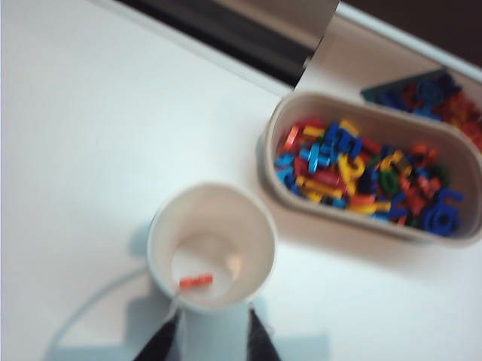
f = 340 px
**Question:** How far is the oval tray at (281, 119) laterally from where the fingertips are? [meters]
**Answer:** 0.035 m right

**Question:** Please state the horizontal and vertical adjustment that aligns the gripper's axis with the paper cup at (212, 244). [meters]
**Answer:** 0.020 m left, then 0.103 m down

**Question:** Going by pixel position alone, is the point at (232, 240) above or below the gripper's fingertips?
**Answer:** above

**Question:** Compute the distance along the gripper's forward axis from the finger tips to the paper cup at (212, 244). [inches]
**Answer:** 5.5 in

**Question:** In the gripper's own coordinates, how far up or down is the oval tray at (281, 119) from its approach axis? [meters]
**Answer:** 0.029 m down

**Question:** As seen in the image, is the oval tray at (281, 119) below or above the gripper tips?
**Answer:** above

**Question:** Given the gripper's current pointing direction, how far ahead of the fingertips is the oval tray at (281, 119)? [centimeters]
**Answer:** 21.8 cm

